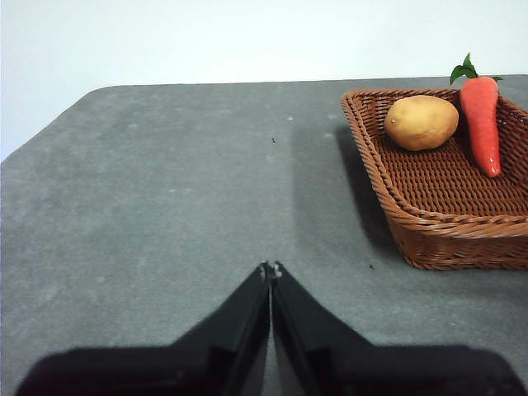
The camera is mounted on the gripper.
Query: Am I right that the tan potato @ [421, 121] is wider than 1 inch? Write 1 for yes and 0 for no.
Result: 1
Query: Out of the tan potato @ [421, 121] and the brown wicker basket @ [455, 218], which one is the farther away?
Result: tan potato
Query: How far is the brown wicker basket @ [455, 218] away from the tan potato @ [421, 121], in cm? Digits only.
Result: 19.1
